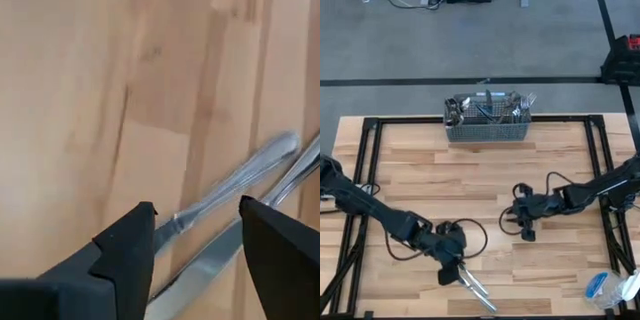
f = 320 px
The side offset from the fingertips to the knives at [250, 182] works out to 4.2 centimeters to the right.
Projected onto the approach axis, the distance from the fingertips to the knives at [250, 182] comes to 10.1 centimeters.
